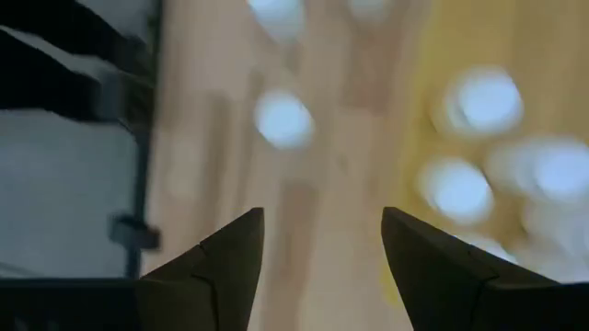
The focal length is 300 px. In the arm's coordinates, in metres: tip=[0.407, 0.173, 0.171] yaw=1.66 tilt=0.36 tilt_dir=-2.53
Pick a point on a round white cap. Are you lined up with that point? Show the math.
Round white cap: pixel (285, 125)
Where the gripper would land: (342, 178)
Gap right in the picture ~ -0.038 m
Gap up in the picture ~ 0.044 m
Picture right, in the arm's axes = (cos(yaw), sin(yaw)) = (cos(1.66), sin(1.66)) = (-0.089, 0.996)
Picture up, in the arm's axes = (-sin(yaw), cos(yaw)) = (-0.996, -0.089)
Move = gap right * picture right + gap up * picture up = -0.038 * (-0.089, 0.996) + 0.044 * (-0.996, -0.089) = (-0.040, -0.042) m
Goal = tip + move = (0.407, 0.173) + (-0.040, -0.042) = (0.367, 0.131) m
Distance to move = sqrt((-0.040)**2 + (-0.042)**2) = 0.058 m
Lined up (within 0.02 m)? 0.058 >= 0.02, so no
